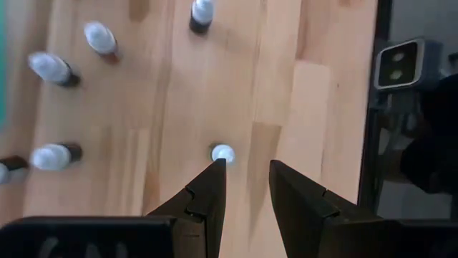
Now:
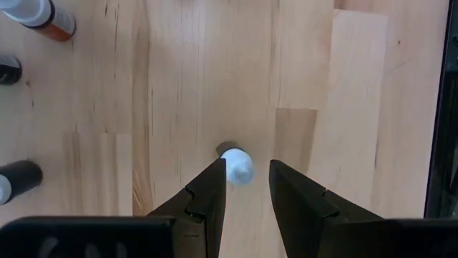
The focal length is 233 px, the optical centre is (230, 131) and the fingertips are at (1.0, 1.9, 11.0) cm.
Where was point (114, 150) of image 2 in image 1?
[136, 142]
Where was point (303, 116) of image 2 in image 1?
[272, 129]
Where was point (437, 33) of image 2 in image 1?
[363, 83]
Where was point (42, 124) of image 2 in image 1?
[88, 117]
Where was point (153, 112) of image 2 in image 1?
[167, 117]
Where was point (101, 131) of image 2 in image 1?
[129, 127]
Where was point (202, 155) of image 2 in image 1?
[198, 149]
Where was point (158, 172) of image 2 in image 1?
[166, 160]
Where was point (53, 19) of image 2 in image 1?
[116, 51]
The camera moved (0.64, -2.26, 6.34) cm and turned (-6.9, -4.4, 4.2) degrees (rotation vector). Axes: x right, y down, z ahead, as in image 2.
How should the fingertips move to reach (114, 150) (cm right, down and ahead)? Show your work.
Same point in image 1: (136, 142)
Lens distortion: small
Without the rotation = (136, 142) rotated by (6.9, 4.4, -4.2) degrees = (156, 120)
Parallax in x = 156 - 114 = 42 px
Pixels from centre = 156 - 230 = -74 px
Depth = (focal length * move right - pixels from centre * move ahead) / parallax = (233 * 0.64 - (-74) * 6.34) / 42 = (149.12 - (-469.16)) / 42 = 618.28 / 42 = 14.7 cm
Right of the camera = (x - centre x) * depth / focal length = (114 - 230) * 14.7 / 233 = -7.3 cm
Down from the camera = (y - centre y) * depth / focal length = (150 - 131) * 14.7 / 233 = 1.2 cm
From the fingertips = (right, down, depth) - fingertips = (-7.3, 1.2, 14.7) - (1.0, 1.9, 11.0) = (-8.3, -0.7, 3.7) cm
Between the fingers? no
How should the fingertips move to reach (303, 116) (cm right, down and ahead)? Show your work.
Same point in image 1: (272, 129)
Lens distortion: small
Without the rotation = (272, 129) rotated by (6.9, 4.4, -4.2) degrees = (290, 97)
Parallax in y = 97 - 116 = -19 px
Pixels from centre = 97 - 131 = -34 px
Depth = (focal length * move down - pixels from centre * move ahead) / parallax = (233 * (-2.26) - (-34) * 6.34) / (-19) = (-526.58 - (-215.56)) / (-19) = -311.02 / (-19) = 16.4 cm
Right of the camera = (x - centre x) * depth / focal length = (303 - 230) * 16.4 / 233 = 5.1 cm
Down from the camera = (y - centre y) * depth / focal length = (116 - 131) * 16.4 / 233 = -1.1 cm
From the fingertips = (right, down, depth) - fingertips = (5.1, -1.1, 16.4) - (1.0, 1.9, 11.0) = (4.1, -3.0, 5.4) cm
Between the fingers? no
